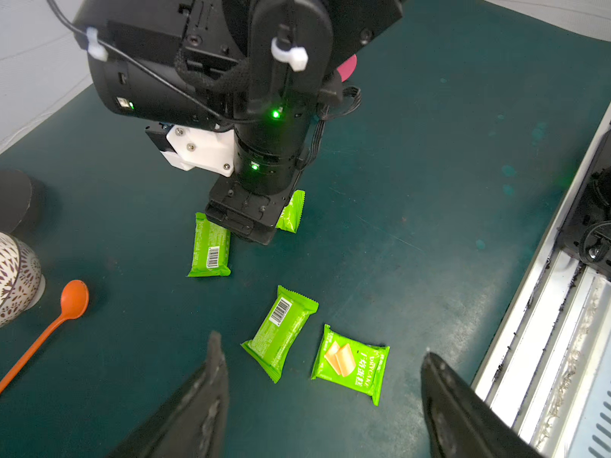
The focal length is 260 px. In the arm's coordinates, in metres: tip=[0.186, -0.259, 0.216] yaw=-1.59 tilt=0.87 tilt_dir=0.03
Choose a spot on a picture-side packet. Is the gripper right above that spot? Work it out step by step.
Picture-side packet: at (350, 365)
Where the gripper would land: (335, 347)
Gap right in the picture ≈ 0.015 m
Gap up in the picture ≈ -0.015 m
Picture right, in the arm's axes = (cos(yaw), sin(yaw)) = (cos(-1.59), sin(-1.59)) = (-0.019, -1.000)
Picture up, in the arm's axes = (-sin(yaw), cos(yaw)) = (1.000, -0.019)
Move = gap right × picture right + gap up × picture up = 0.015 × (-0.019, -1.000) + (-0.015) × (1.000, -0.019) = (-0.015, -0.015) m
New position = tip + move = (0.186, -0.259) + (-0.015, -0.015) = (0.171, -0.274) m
Distance to move = √((-0.015)² + (-0.015)²) = 0.021 m
Lined up (within 0.02 m)? 0.021 ≥ 0.02, so no
